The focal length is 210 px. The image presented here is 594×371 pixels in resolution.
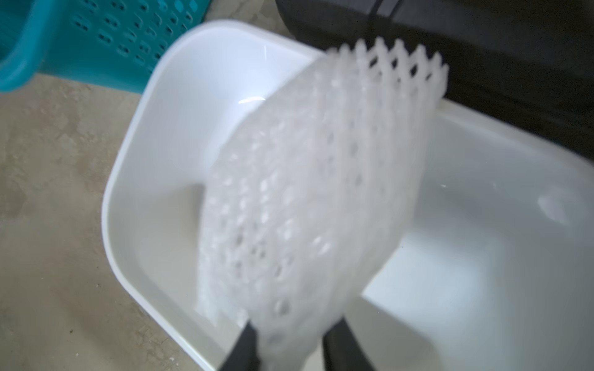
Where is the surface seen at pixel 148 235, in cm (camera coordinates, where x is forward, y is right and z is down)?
(15.0, -10.6, 3.4)

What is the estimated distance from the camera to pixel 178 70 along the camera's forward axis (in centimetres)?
13.4

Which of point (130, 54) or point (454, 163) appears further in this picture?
point (130, 54)

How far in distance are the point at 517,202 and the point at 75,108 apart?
40.6 centimetres

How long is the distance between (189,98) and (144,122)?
3.3cm

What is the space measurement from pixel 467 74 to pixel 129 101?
11.49 inches

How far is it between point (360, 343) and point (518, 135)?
0.09 m

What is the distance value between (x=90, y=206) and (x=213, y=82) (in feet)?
0.69

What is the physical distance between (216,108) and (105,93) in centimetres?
16.8

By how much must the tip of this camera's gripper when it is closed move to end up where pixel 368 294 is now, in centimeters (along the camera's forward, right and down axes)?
(5.6, 5.2, 2.3)

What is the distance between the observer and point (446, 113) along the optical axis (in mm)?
87

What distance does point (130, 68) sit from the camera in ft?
0.51

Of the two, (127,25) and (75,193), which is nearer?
(127,25)

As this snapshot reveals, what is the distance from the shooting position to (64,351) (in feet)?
0.77

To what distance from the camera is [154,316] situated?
0.12 m

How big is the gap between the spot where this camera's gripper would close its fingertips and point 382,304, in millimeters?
86

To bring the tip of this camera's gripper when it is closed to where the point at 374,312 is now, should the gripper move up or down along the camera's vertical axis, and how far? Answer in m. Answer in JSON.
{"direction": "down", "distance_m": 0.034}

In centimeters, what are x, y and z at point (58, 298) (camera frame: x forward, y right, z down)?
(24.0, -27.4, 12.2)

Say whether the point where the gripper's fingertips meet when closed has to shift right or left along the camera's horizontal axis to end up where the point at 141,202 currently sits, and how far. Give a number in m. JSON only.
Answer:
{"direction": "left", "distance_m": 0.112}

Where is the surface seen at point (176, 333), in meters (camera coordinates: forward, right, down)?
(0.116, -0.066, 0.077)

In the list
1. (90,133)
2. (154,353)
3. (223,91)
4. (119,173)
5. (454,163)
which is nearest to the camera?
(454,163)

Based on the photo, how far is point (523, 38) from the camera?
3.26 inches

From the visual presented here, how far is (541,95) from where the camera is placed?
0.09m

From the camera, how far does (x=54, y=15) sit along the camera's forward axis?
0.326 ft

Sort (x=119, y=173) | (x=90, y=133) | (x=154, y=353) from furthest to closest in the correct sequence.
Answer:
(x=90, y=133) > (x=154, y=353) > (x=119, y=173)

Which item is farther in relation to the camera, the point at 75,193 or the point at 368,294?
the point at 75,193

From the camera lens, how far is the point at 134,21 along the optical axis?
142 millimetres
